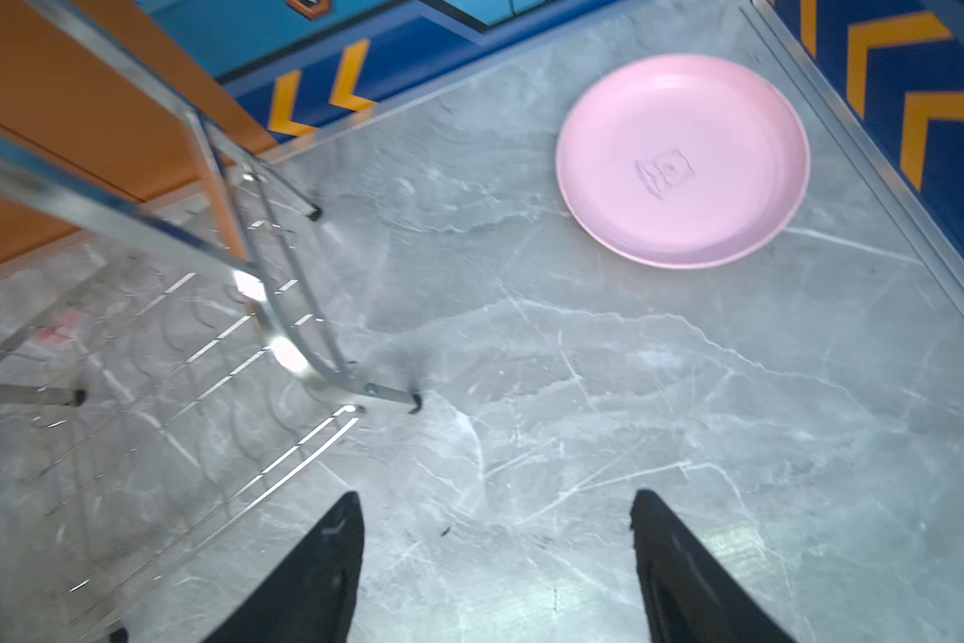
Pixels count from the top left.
Q1. How far left or right of the fingertips is the pink plate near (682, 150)?
A1. 17.4 cm right

Q2. To center the gripper's aim on the pink plate, which vertical direction in the camera picture?
A2. up

Q3. How far forward must the end effector still travel before its fingertips draw even with the pink plate?
A3. 30.4 cm

